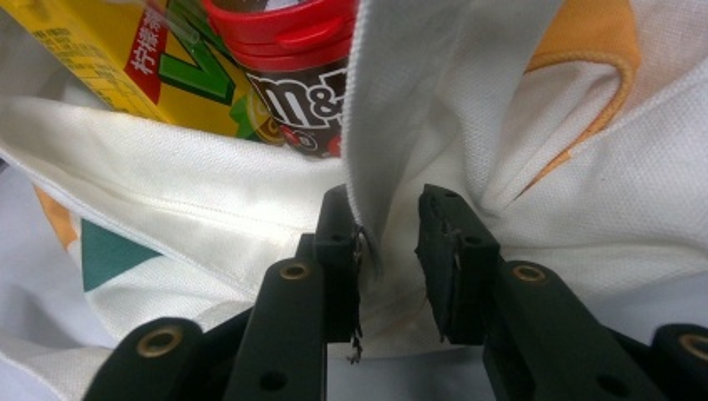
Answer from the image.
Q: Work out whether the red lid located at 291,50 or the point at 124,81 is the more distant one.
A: The point at 124,81
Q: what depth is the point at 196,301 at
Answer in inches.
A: 4.0 inches
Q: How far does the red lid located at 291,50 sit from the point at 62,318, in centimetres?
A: 14.8 centimetres
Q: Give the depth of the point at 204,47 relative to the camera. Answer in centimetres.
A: 13.2 centimetres
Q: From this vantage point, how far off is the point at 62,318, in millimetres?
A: 149 millimetres
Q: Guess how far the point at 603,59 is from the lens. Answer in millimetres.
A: 97 millimetres
